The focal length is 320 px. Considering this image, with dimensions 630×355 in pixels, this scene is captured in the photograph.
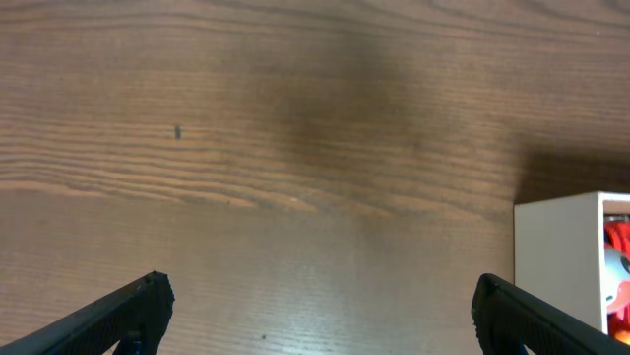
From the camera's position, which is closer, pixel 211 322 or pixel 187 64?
pixel 211 322

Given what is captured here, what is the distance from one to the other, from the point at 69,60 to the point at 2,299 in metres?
0.257

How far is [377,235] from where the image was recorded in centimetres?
30.6

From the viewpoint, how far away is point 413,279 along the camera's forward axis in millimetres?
297

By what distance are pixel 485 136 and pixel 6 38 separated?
54.3 cm

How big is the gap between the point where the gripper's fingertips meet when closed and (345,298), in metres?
0.218

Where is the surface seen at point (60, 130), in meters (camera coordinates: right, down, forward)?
(-0.279, -0.051, 0.343)

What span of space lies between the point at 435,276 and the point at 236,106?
260 millimetres

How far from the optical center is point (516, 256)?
0.292m

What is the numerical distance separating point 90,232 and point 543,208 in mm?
421

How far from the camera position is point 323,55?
13.47 inches

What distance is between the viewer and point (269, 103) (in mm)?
336

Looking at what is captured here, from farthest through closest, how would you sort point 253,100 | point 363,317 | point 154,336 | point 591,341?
point 253,100, point 363,317, point 154,336, point 591,341

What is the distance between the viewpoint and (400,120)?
1.066ft

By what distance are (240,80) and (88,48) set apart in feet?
0.605

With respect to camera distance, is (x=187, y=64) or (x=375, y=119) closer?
(x=375, y=119)

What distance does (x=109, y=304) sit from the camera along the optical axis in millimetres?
73

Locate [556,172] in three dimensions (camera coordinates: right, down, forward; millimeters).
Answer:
(232, -6, 308)

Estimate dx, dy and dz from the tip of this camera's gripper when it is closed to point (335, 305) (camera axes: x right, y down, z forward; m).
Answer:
(0.017, 0.084, 0.201)

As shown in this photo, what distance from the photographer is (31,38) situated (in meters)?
0.366

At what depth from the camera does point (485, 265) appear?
11.67 inches

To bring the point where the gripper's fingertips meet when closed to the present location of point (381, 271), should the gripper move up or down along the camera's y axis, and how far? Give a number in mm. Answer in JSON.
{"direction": "down", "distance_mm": 54}

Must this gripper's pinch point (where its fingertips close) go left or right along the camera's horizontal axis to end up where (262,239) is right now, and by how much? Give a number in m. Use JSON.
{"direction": "left", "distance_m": 0.053}

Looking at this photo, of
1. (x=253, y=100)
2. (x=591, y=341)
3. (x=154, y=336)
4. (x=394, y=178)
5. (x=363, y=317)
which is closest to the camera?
(x=591, y=341)

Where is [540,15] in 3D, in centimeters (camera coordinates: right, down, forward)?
(23.8, -17.3, 33.8)

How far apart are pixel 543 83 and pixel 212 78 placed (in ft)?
1.138

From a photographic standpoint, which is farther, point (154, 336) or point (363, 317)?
point (363, 317)
